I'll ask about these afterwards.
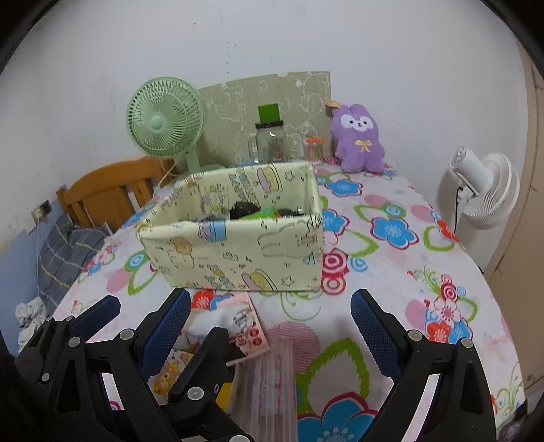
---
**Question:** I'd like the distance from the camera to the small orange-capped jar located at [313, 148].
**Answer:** Around 53.1cm

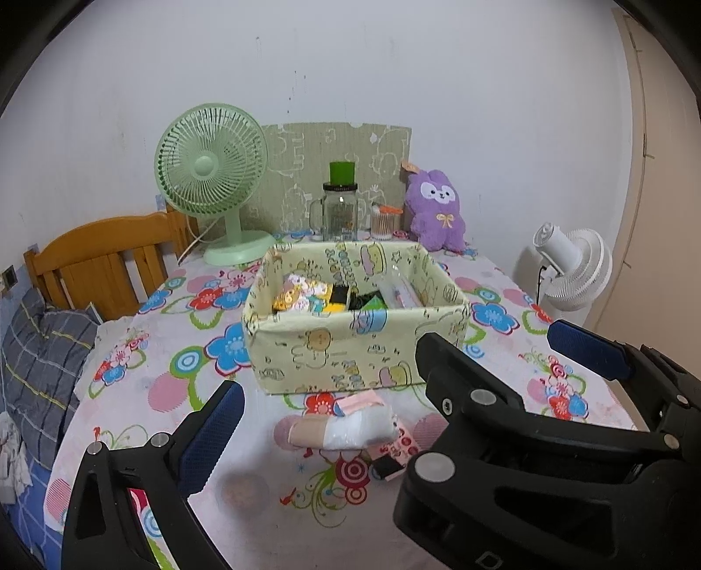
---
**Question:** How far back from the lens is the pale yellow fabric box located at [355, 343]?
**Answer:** Around 21.7cm

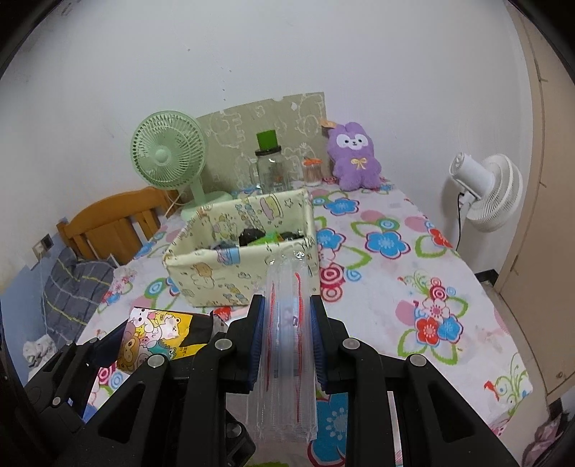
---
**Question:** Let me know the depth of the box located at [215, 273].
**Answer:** Around 25.7cm

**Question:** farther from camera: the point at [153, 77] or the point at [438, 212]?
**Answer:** The point at [438, 212]

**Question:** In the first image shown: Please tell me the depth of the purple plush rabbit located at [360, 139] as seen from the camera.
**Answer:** Around 45.8cm

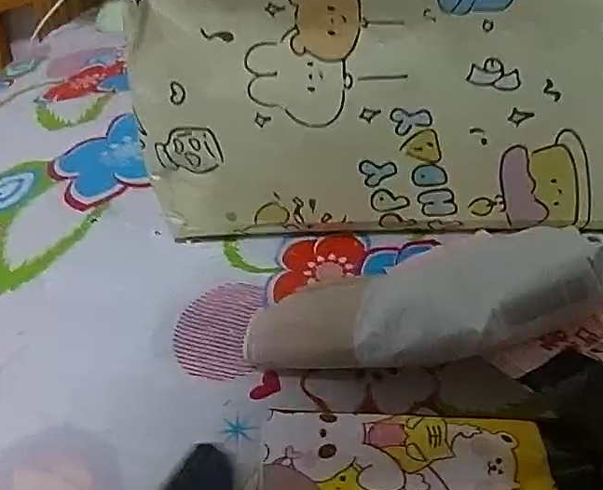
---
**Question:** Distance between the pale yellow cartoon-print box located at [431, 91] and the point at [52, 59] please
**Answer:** Around 40.4cm

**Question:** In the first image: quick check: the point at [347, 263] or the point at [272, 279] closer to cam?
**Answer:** The point at [272, 279]

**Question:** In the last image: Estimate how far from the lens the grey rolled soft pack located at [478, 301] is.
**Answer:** Around 12.3cm

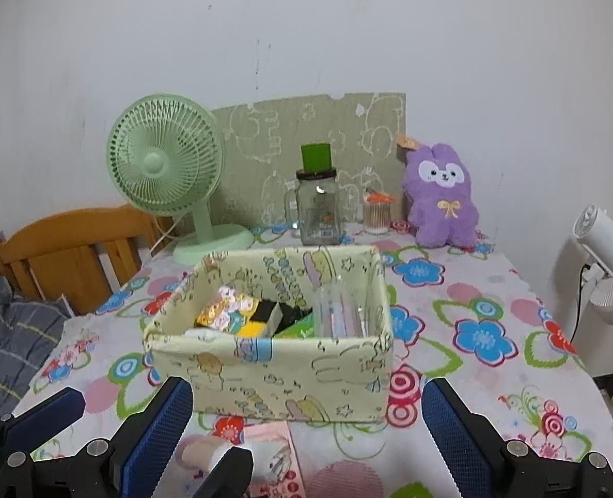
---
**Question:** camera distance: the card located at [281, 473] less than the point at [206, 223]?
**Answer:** Yes

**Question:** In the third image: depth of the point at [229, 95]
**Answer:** Around 55.4cm

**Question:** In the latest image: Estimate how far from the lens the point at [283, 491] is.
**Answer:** Around 17.7cm

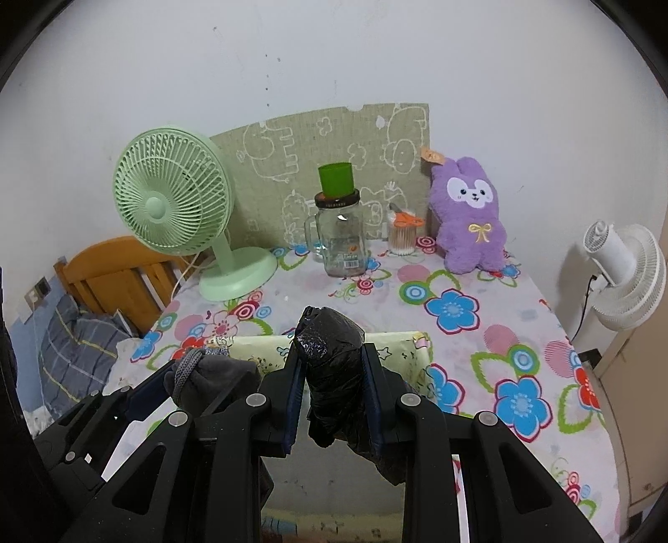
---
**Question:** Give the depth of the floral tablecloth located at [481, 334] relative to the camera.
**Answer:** Around 29.5cm

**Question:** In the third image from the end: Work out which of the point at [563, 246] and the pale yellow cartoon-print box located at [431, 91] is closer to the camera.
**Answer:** The point at [563, 246]

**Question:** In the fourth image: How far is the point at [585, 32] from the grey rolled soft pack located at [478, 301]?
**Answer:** Around 8.5cm

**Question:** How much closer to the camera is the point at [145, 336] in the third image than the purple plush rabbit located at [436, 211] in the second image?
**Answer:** 44.8cm

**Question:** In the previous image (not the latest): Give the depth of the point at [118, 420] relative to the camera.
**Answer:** Around 25.2cm

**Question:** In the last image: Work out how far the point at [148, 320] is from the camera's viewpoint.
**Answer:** Around 77.0cm

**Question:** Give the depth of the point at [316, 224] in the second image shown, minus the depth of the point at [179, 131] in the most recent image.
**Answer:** 41.9cm

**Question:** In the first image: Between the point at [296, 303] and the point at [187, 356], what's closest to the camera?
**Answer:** The point at [187, 356]

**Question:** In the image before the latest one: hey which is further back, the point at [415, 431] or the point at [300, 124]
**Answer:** The point at [300, 124]

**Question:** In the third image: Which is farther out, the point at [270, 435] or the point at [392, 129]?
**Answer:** The point at [392, 129]

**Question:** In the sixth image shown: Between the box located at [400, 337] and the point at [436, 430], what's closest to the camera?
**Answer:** The point at [436, 430]

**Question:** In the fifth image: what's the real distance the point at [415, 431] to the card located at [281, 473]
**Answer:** Around 11.9cm

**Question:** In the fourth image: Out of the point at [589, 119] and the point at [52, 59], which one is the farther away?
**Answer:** The point at [52, 59]

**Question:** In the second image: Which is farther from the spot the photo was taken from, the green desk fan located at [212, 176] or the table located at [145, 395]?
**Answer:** The green desk fan

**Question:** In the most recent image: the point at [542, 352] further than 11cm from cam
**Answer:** Yes

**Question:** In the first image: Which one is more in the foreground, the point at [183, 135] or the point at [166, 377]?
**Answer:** The point at [166, 377]

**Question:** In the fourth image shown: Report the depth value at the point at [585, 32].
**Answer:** Around 14.0cm

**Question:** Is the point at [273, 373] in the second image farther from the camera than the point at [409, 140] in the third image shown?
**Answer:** No

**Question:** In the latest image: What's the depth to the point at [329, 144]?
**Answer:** Around 44.0cm

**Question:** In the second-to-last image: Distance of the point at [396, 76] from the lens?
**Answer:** Around 56.7cm

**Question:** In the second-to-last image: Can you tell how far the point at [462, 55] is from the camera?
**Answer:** Around 52.1cm

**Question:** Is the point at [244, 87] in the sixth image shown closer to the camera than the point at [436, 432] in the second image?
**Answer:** No

